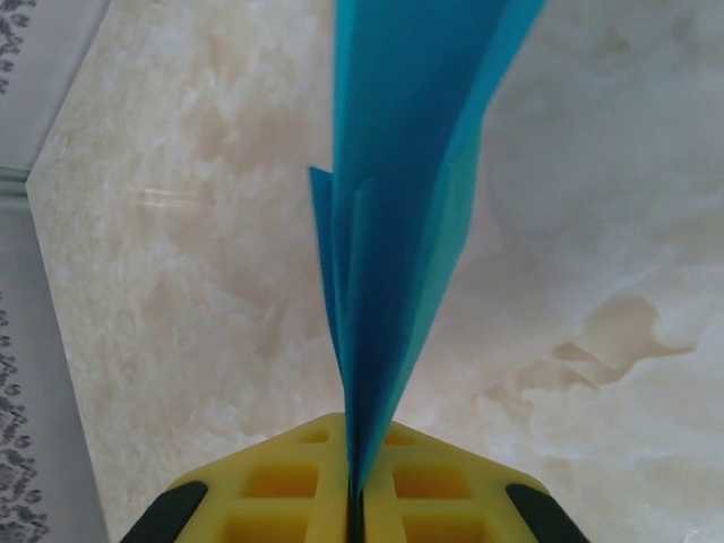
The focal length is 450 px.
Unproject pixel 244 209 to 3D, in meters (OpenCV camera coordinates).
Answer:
(-0.073, -0.044, 0.298)

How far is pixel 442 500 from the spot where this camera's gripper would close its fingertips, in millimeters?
36

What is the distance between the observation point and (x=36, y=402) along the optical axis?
0.505 metres

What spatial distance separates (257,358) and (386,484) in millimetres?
241

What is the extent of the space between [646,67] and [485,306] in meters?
0.107

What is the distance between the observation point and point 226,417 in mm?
322

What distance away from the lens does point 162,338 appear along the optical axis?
1.219 feet

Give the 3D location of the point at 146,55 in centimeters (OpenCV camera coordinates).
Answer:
(-17.3, -18.3, 36.7)

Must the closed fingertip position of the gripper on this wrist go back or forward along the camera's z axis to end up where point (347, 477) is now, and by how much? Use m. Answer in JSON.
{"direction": "back", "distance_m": 0.026}

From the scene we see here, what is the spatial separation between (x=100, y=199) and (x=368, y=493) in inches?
18.01

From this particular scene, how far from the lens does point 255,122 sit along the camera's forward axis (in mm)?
287

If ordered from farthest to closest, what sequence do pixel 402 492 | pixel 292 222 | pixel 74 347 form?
pixel 74 347 → pixel 292 222 → pixel 402 492

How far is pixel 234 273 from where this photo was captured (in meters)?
0.307

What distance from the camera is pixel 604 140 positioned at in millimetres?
166

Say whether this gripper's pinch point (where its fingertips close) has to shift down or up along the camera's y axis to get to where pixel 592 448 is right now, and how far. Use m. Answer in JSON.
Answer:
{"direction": "down", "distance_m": 0.034}

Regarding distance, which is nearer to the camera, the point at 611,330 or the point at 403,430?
the point at 403,430

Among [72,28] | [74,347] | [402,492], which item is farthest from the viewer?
[74,347]

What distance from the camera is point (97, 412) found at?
459 millimetres

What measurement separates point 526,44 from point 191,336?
0.293 metres

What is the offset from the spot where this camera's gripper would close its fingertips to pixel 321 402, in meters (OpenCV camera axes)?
(-0.020, 0.040, 0.168)

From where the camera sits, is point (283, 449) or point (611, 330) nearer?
point (283, 449)

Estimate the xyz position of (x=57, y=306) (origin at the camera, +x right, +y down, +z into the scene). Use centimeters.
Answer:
(-34.8, 3.6, 51.5)

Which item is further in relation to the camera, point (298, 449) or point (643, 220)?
point (643, 220)

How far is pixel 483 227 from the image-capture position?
19.7cm

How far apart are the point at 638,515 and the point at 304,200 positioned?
0.215 m

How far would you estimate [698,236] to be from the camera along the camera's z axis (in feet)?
0.493

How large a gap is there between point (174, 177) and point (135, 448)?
0.255 metres
